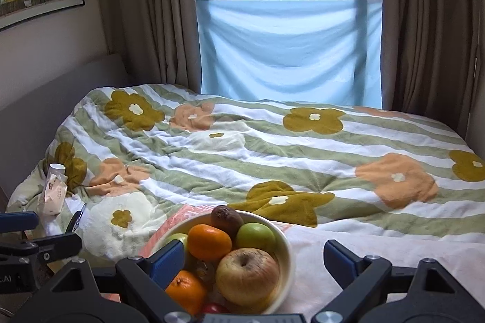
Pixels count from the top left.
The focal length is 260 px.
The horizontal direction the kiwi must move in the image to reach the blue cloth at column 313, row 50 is right.
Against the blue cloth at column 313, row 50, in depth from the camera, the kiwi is closer.
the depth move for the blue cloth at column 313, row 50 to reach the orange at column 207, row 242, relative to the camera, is closer
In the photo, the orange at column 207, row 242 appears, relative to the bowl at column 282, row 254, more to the left.
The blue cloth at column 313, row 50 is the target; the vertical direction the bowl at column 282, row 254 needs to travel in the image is up.
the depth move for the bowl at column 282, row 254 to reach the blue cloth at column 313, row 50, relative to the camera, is farther
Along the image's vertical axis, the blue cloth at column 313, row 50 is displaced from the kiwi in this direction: up.
